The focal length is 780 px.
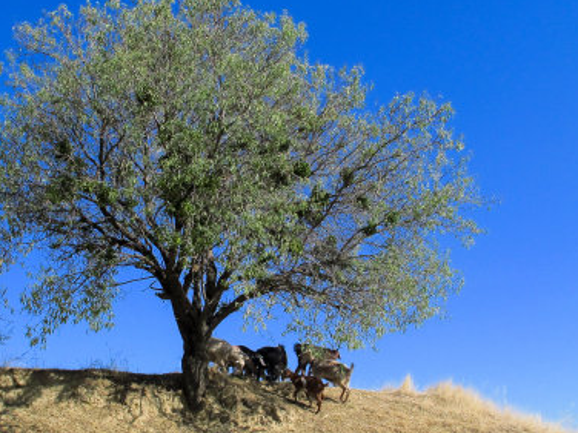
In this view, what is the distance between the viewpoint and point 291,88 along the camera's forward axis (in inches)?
886

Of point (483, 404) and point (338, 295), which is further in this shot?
point (483, 404)

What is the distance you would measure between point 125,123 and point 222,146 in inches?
102

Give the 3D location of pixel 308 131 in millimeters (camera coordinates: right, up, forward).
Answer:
(541, 2475, 23067)

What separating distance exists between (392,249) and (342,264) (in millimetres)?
1508

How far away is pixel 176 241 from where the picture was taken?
19393mm

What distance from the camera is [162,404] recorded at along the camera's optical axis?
21.8 metres

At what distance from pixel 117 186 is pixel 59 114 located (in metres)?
2.60

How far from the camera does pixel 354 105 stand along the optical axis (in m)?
23.6

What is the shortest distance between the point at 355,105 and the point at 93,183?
8.37 meters

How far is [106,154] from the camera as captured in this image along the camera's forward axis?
20.6m

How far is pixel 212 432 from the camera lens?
68.8ft

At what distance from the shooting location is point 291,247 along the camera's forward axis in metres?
20.8

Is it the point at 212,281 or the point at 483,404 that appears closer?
the point at 212,281

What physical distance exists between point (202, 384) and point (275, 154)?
22.9 feet

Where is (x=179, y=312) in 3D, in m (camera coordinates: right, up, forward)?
(-3.16, -2.76, 22.14)

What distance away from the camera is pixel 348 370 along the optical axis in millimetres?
23928

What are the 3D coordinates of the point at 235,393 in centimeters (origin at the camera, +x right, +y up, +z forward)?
(-157, -529, 2287)

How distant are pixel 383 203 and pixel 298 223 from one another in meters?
2.64

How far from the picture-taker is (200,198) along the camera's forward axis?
64.9 feet
